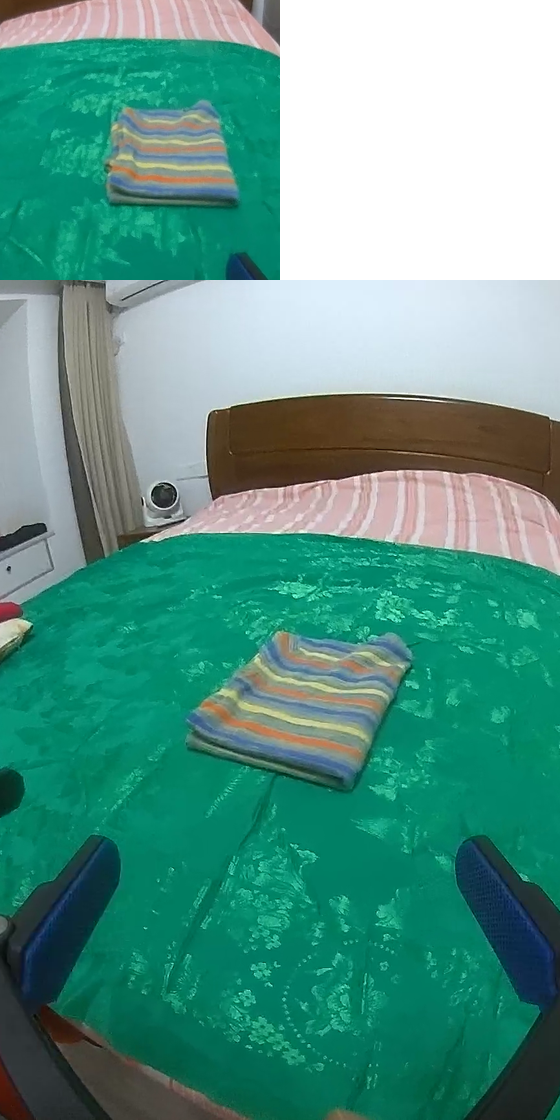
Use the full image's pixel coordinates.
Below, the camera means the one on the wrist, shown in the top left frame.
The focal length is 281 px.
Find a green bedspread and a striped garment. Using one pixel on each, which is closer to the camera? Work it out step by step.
Green bedspread: at (67, 237), depth: about 35.8 cm
Striped garment: at (172, 159), depth: about 44.0 cm
Compare the depths: 35.8 < 44.0
Closer to the camera: green bedspread
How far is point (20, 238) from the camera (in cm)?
35.8
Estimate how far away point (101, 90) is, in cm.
70.0
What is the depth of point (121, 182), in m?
0.403
